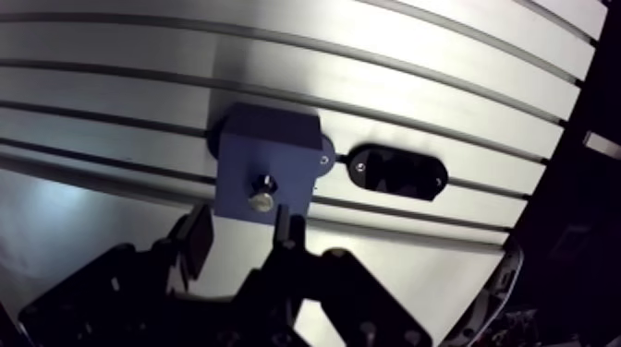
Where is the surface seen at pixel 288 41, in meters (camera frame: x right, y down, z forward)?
(-0.015, -0.120, 0.282)

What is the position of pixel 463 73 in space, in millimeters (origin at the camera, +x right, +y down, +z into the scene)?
(142, -100, 288)

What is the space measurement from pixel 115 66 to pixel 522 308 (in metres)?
2.43

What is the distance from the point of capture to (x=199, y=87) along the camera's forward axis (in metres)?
0.29

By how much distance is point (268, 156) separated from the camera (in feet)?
0.83

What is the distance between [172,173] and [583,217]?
2.17 meters

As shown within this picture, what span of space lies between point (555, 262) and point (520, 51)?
6.902ft

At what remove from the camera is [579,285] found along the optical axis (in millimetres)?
1915

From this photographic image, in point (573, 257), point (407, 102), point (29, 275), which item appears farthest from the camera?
point (573, 257)

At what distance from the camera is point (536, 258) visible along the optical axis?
5.716 feet

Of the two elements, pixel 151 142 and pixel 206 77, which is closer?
pixel 206 77

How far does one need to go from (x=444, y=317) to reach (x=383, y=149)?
284 mm

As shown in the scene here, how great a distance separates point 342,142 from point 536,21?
226mm

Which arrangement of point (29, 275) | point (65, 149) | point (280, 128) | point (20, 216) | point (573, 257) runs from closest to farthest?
point (280, 128) < point (65, 149) < point (20, 216) < point (29, 275) < point (573, 257)

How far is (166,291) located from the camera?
0.10m

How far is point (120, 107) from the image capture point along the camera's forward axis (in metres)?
0.30

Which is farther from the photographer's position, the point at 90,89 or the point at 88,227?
the point at 88,227

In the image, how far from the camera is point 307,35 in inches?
10.73

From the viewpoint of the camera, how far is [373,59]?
0.29 m

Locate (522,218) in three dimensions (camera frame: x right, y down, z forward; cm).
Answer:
(111.4, 18.1, 158.0)

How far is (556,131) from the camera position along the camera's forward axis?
315 millimetres

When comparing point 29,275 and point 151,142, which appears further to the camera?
point 29,275

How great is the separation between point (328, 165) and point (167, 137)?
0.511 feet
